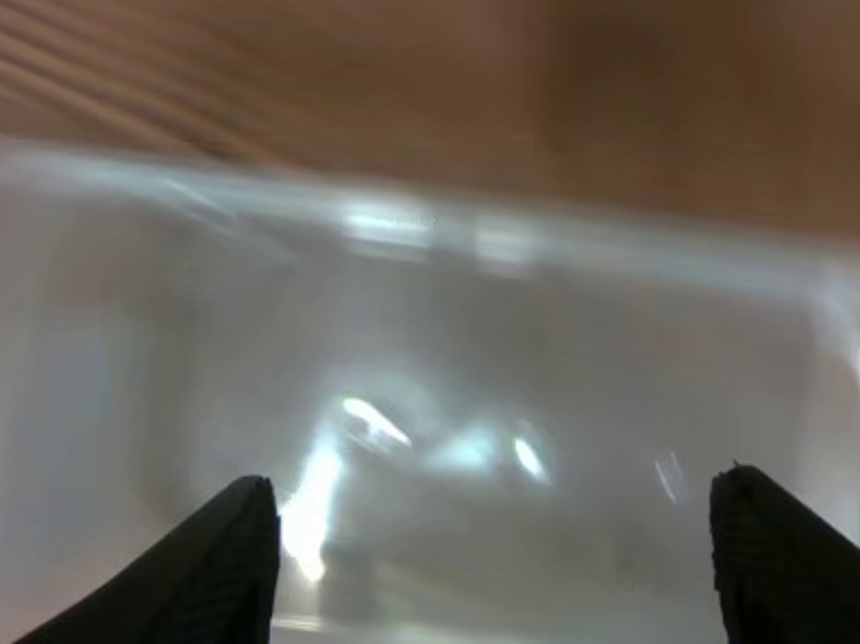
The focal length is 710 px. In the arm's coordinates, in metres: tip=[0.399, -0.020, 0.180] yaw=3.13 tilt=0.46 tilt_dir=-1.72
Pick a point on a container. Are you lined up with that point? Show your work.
Container: pixel (488, 370)
Spot straight below the gripper: (487, 336)
Gap right in the picture ~ 0.001 m
Gap up in the picture ~ -0.014 m
Picture right, in the arm's axes = (cos(yaw), sin(yaw)) = (cos(3.13), sin(3.13)) = (-1.000, 0.012)
Picture up, in the arm's axes = (-sin(yaw), cos(yaw)) = (-0.012, -1.000)
Move = gap right * picture right + gap up * picture up = 0.001 * (-1.000, 0.012) + (-0.014) * (-0.012, -1.000) = (-0.001, 0.014) m
Target = tip + move = (0.399, -0.020) + (-0.001, 0.014) = (0.398, -0.006) m
Length of the move = sqrt((-0.001)**2 + 0.014**2) = 0.014 m
Lined up (within 0.02 m)? 0.014 < 0.02, so yes
